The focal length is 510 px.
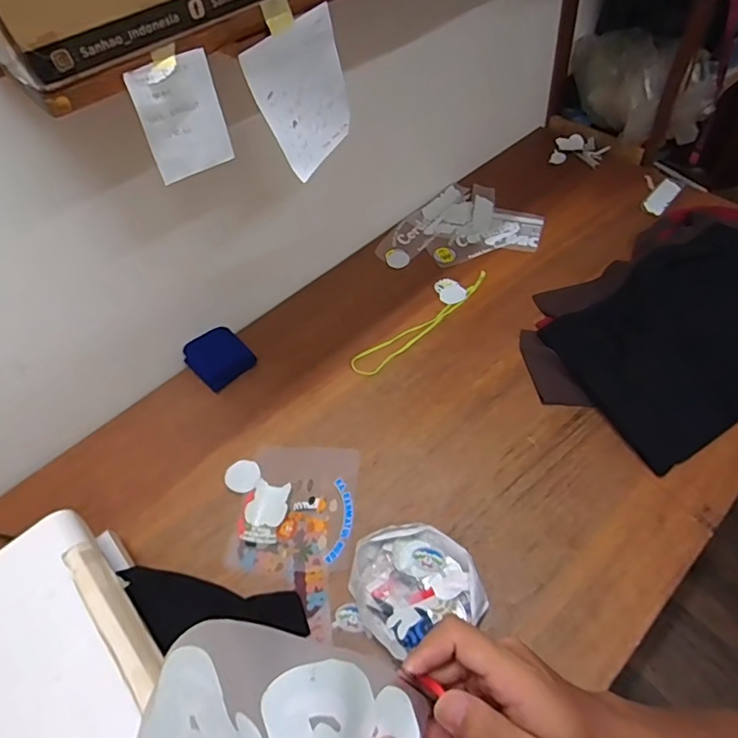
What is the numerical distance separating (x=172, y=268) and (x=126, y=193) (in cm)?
16.8

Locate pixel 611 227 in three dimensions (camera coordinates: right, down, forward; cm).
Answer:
(58.4, -34.2, 118.2)

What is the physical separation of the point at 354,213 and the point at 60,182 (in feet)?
1.957

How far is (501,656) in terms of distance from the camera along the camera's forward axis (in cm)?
27.8

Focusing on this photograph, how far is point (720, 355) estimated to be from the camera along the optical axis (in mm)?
1018

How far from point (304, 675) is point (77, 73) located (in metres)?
0.459

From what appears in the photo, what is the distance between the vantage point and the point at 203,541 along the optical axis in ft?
2.820

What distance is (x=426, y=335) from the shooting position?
1.057 meters

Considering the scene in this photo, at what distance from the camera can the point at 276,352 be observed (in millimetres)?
1093

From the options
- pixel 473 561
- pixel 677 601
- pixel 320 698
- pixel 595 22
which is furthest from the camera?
pixel 677 601

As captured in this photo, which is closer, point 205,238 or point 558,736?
point 558,736

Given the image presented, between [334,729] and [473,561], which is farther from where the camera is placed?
[473,561]

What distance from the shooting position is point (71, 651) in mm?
643

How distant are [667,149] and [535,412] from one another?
1.597 meters

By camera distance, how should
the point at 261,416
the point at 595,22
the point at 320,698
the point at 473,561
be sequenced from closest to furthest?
the point at 320,698
the point at 473,561
the point at 261,416
the point at 595,22

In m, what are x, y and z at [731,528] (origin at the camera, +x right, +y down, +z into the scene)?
(1.115, 0.485, 1.537)

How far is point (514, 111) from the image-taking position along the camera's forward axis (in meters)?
1.400

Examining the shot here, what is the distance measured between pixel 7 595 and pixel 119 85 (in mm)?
630

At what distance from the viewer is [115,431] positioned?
1050mm

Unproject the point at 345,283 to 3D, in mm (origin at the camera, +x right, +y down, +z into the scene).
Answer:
(-53, -202, 1184)

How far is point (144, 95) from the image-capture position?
44.7cm

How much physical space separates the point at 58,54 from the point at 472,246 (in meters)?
0.943

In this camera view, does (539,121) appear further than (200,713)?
Yes
